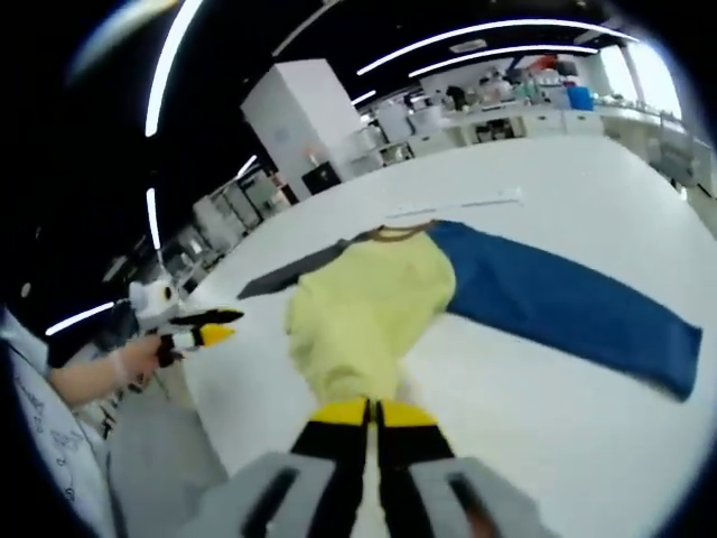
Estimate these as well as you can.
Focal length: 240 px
<question>I want to know how far the point at (x=517, y=306) is from the camera. In cm, please. Roughly is fine.</question>
<answer>20</answer>
<question>I want to know how far the point at (x=289, y=374) is from the camera. In cm, please. Roughly is fine.</question>
<answer>29</answer>
<question>I want to know how far the point at (x=424, y=277) is from the camera. In cm, please. Roughly is fine.</question>
<answer>30</answer>
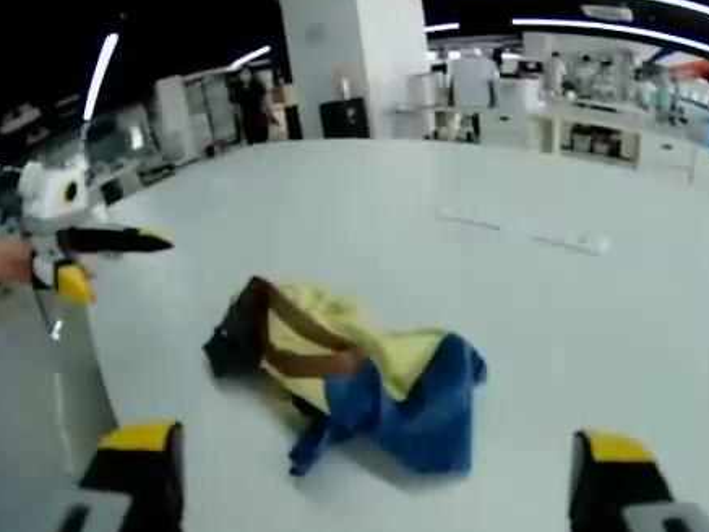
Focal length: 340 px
<question>I want to know how far the point at (x=138, y=137) is from the camera. In cm, please. Roughly is fine.</question>
<answer>456</answer>
<question>I want to know how far the point at (x=158, y=114) is from the camera. In cm, please. Roughly is fine.</question>
<answer>467</answer>
<question>I want to know how far the point at (x=614, y=284) is from the camera. In cm, please. Roughly is fine.</question>
<answer>34</answer>
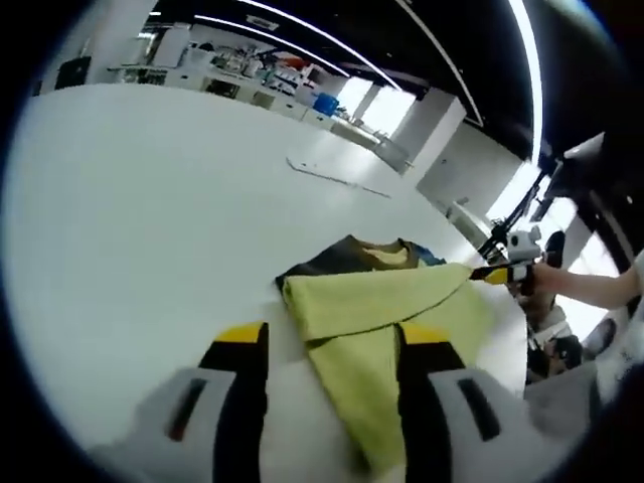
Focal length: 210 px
<question>I want to know how far the point at (x=464, y=292) is from the camera. In cm, please. Roughly is fine.</question>
<answer>31</answer>
<question>I want to know how far the point at (x=397, y=104) is from the camera. In cm, please. Roughly is fine.</question>
<answer>473</answer>
<question>I want to know how far the point at (x=443, y=85) is from the camera. In cm, please. Roughly is fine.</question>
<answer>315</answer>
